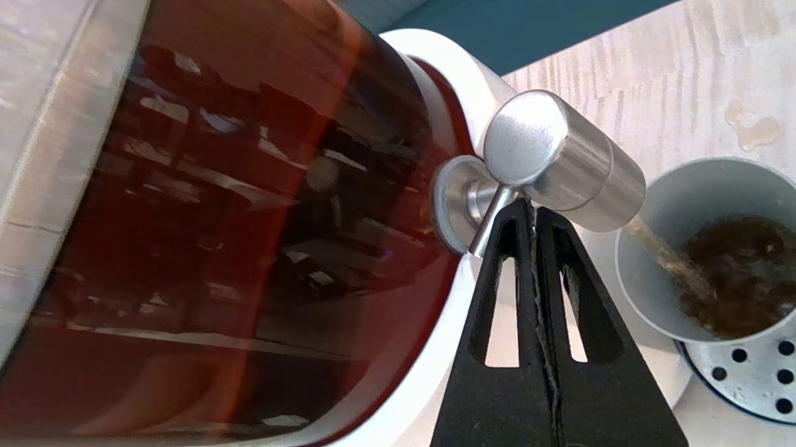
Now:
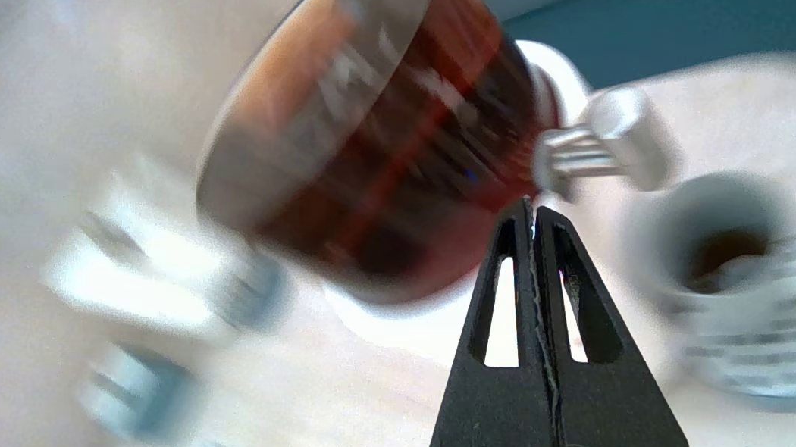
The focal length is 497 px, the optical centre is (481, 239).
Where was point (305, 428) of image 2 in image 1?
out of view
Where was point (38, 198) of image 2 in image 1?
out of view
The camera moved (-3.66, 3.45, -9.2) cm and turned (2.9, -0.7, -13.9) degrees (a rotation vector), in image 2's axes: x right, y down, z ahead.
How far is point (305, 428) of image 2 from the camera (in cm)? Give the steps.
In image 1: out of view, so can't triangulate
Depth ≈ 64.4 cm
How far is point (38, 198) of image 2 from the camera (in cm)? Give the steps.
In image 1: out of view, so can't triangulate
Depth ≈ 73.0 cm
